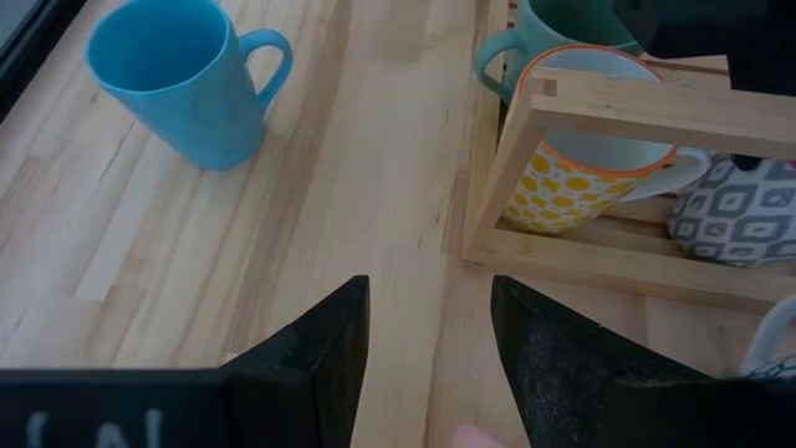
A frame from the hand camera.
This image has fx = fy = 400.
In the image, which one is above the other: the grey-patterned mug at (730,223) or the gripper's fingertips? The grey-patterned mug at (730,223) appears above the gripper's fingertips in the image.
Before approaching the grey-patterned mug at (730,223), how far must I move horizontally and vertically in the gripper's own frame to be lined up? It's 18.1 cm right and 2.1 cm down.
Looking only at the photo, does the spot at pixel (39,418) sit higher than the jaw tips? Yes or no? No.
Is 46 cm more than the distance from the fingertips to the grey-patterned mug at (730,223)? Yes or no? Yes.
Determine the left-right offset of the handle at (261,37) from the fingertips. From here, 10.3 cm left.
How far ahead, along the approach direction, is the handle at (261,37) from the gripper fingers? Approx. 19.3 cm.
